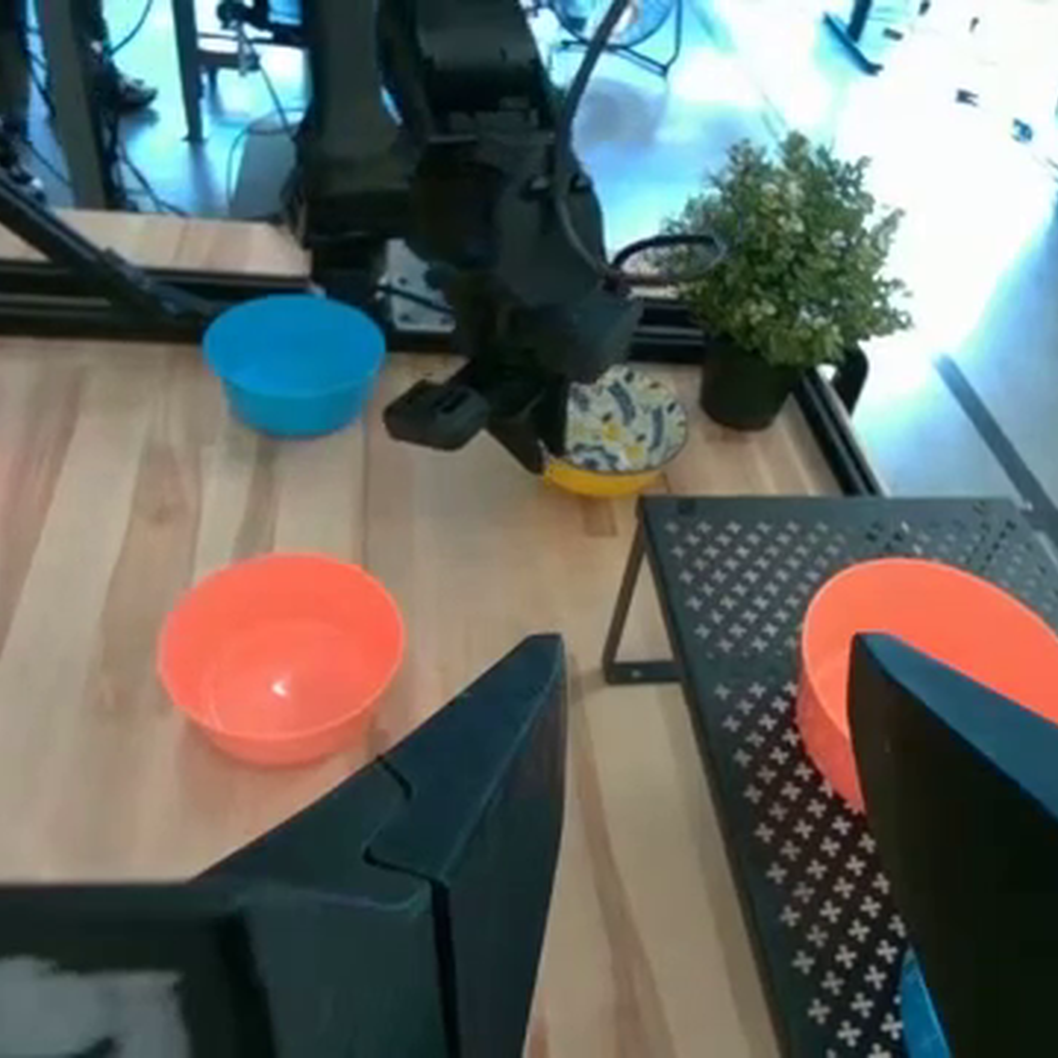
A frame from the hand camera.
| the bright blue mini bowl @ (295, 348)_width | 4.4 inches. |
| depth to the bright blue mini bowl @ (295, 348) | 27.4 inches. |
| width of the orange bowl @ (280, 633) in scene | 4.4 inches. |
